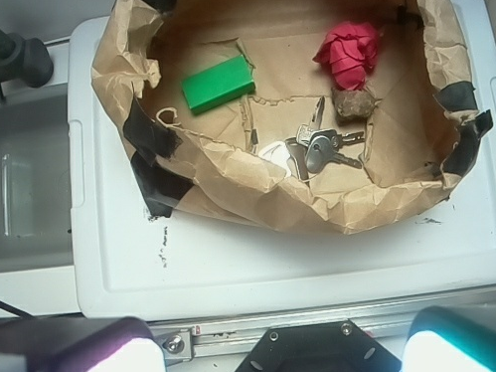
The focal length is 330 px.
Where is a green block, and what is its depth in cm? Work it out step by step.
Location: (217, 85)
Opposite edges: (186, 98), (249, 71)
Size in pixels = √((249 - 186)² + (98 - 71)²) = 69 px
Physical size ≈ 6.1 cm
Depth = focal length · physical size / size in pixels = 330 · 6.1 / 69 = 29.2 cm
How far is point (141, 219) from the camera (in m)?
0.291
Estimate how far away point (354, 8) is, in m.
0.301
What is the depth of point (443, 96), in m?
0.199
